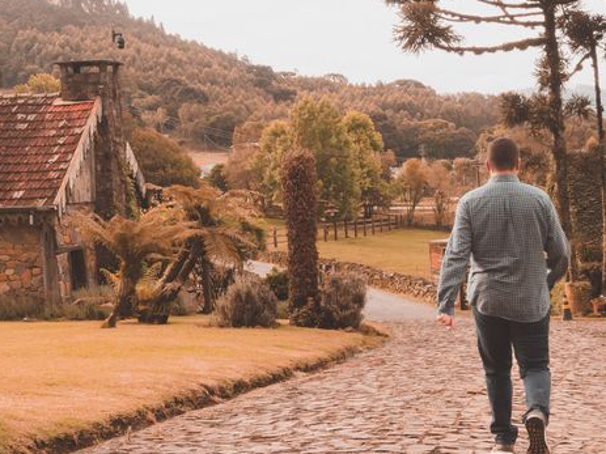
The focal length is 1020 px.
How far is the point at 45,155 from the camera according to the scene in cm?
2580

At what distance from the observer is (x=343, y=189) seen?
65.0 metres

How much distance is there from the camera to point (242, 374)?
13.6 meters

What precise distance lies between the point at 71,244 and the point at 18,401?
52.8 feet

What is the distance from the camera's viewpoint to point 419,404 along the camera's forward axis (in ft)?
34.9

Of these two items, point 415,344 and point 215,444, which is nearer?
point 215,444

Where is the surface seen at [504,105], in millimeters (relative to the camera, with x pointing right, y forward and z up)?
(6559, 33216, 3964)

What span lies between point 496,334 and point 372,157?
220 feet

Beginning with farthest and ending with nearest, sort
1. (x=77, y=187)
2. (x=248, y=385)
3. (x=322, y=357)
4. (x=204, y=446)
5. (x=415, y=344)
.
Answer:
(x=77, y=187) → (x=415, y=344) → (x=322, y=357) → (x=248, y=385) → (x=204, y=446)

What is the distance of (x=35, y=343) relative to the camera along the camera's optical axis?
55.9 ft

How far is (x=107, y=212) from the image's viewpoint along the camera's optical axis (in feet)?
93.7

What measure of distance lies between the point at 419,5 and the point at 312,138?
3408 centimetres

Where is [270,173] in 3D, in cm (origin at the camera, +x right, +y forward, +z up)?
(-217, 6732, 356)

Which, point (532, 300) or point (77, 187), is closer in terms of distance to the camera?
point (532, 300)

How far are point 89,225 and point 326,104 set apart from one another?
4794 cm

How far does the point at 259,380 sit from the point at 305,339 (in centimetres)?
528

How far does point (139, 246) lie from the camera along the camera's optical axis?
19912 mm

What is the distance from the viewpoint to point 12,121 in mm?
27124

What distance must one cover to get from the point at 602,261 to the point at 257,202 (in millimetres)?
37670

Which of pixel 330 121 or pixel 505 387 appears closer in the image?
pixel 505 387

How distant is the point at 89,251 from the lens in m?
27.2

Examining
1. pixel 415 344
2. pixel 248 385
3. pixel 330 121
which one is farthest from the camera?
pixel 330 121

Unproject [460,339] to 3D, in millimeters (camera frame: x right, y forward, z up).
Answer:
(3207, 20851, -2300)
